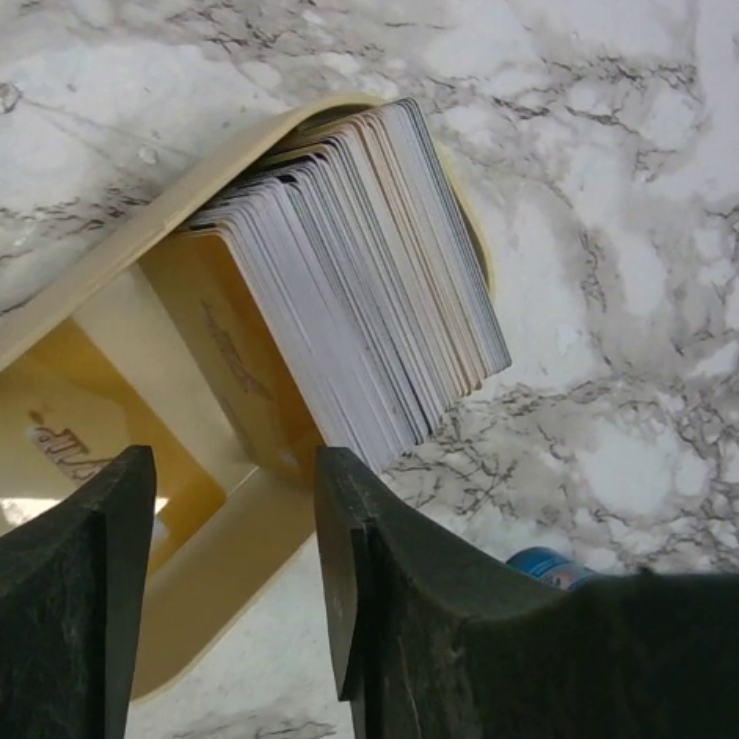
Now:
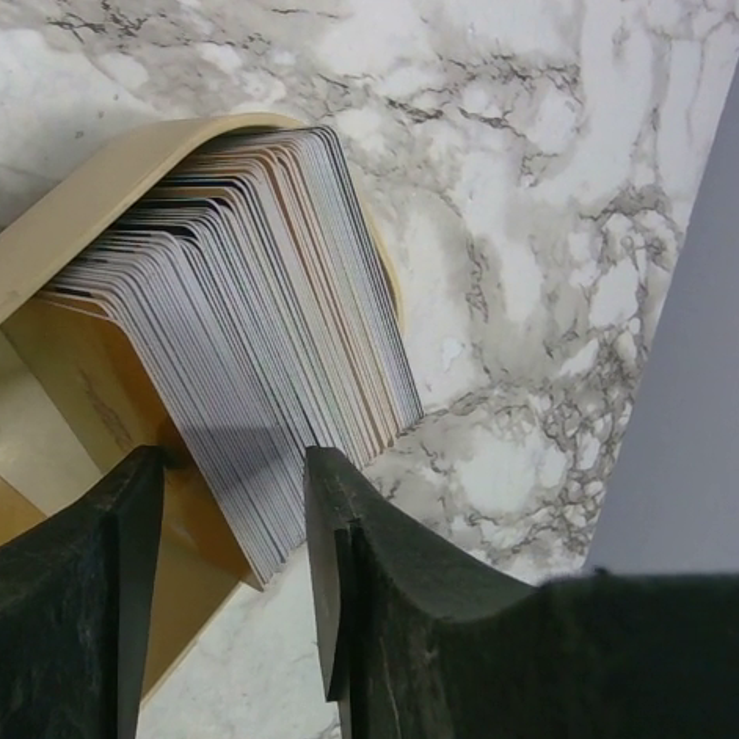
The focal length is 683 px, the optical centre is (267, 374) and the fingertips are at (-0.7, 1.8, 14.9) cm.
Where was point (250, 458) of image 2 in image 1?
[345, 379]
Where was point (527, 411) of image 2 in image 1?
[657, 409]
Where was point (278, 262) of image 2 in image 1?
[368, 207]
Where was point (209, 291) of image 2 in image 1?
[307, 225]
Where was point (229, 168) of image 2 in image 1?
[329, 132]
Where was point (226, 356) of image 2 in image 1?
[322, 281]
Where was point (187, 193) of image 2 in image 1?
[295, 153]
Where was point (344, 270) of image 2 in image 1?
[429, 222]
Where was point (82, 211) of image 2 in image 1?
[213, 169]
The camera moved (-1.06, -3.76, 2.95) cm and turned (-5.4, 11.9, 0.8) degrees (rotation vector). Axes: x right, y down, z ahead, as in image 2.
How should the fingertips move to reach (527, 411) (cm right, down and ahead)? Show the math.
Match in image 1: (657, 409)
Lens distortion: small
With the camera's turn undone = (657, 409) rotated by (5.4, -11.9, -0.8) degrees = (487, 340)
Shift in y = 340 - 411 = -71 px
Pixels from centre = 340 - 374 = -34 px
Depth = (focal length * move down - pixels from centre * move ahead) / shift = (683 * (-3.76) - (-34) * 2.95) / (-71) = (-2568.08 - (-100.3)) / (-71) = -2467.78 / (-71) = 34.8 cm
Right of the camera ≈ 13.4 cm
Down from the camera ≈ 1.9 cm
Offset = (right, down, depth) - fingertips = (13.4, 1.9, 34.8) - (-0.7, 1.8, 14.9) = (14.1, 0.1, 19.9) cm
Between the fingers? no
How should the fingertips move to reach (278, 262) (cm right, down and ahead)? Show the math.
Match in image 1: (368, 207)
Lens distortion: small
With the camera's turn undone = (368, 207) rotated by (5.4, -11.9, -0.8) degrees = (223, 138)
Shift in y = 138 - 262 = -124 px
Pixels from centre = 138 - 374 = -236 px
Depth = (focal length * move down - pixels from centre * move ahead) / shift = (683 * (-3.76) - (-236) * 2.95) / (-124) = (-2568.08 - (-696.2)) / (-124) = -1871.88 / (-124) = 15.1 cm
Right of the camera = (x - centre x) * depth / focal length = (278 - 267) * 15.1 / 683 = 0.2 cm
Down from the camera = (y - centre y) * depth / focal length = (262 - 374) * 15.1 / 683 = -2.5 cm
Offset = (right, down, depth) - fingertips = (0.2, -2.5, 15.1) - (-0.7, 1.8, 14.9) = (0.9, -4.3, 0.2) cm
Between the fingers? no
